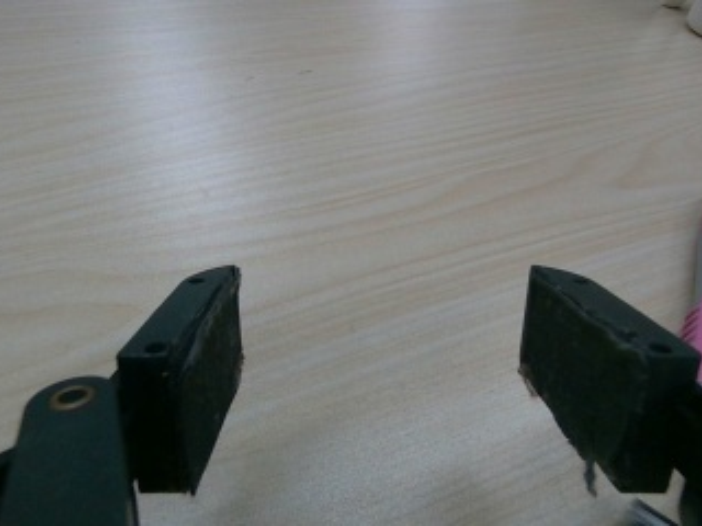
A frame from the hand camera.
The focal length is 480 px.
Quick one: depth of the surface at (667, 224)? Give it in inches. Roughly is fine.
7 in or so.

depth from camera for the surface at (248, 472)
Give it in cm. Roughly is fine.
It's about 11 cm away.

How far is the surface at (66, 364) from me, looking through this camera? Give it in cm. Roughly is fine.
Depth: 13 cm.

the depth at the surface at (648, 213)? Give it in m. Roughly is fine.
0.19 m from the camera.

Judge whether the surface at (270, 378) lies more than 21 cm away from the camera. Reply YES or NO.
NO

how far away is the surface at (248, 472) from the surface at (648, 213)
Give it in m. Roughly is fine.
I'd say 0.18 m.

